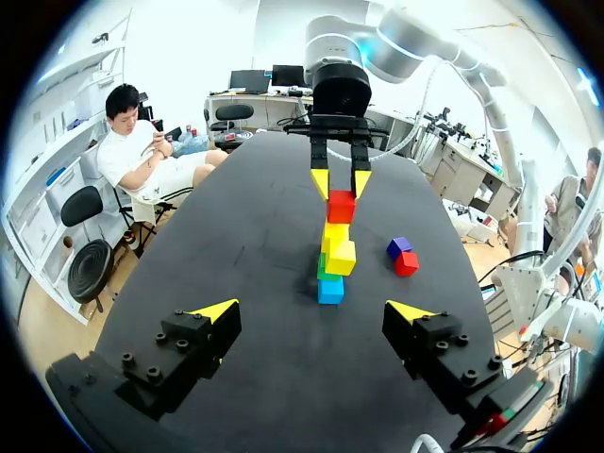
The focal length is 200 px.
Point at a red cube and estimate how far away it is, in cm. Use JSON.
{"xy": [341, 203], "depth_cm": 22.6}
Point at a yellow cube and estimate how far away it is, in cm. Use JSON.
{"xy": [341, 260], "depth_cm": 21.7}
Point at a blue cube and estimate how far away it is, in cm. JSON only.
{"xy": [330, 294], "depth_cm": 24.9}
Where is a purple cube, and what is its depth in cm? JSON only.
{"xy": [399, 244], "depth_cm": 32.9}
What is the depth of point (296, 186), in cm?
46.9
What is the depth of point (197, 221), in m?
0.343
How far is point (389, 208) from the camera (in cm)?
46.1
